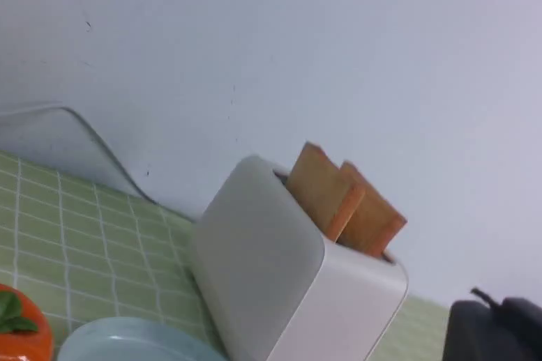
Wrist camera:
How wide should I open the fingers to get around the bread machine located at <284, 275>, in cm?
14.6 centimeters
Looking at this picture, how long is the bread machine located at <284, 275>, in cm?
24.0 centimeters
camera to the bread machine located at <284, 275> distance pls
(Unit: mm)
565 millimeters
